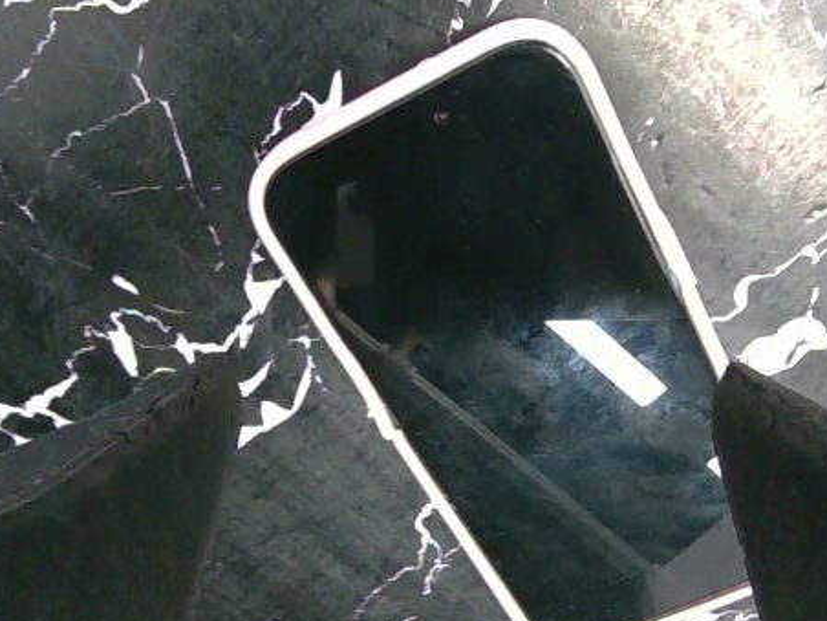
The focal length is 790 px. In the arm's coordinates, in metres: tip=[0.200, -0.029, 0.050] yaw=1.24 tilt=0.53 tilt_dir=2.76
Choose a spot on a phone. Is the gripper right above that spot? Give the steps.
Phone: at (493, 334)
Where the gripper would land: (470, 313)
Offset right in the image: about 0.005 m
Offset up in the image: about -0.006 m
Image right, in the arm's axes = (cos(yaw), sin(yaw)) = (cos(1.24), sin(1.24)) = (0.325, 0.946)
Image up, in the arm's axes = (-sin(yaw), cos(yaw)) = (-0.946, 0.325)
Move = offset right * image right + offset up * image up = 0.005 * (0.325, 0.946) + (-0.006) * (-0.946, 0.325) = (0.007, 0.003) m
Goal = tip + move = (0.200, -0.029) + (0.007, 0.003) = (0.207, -0.026) m
Distance to move = sqrt(0.007^2 + 0.003^2) = 0.008 m
Lined up (within 0.02 m)? 0.008 < 0.02, so yes
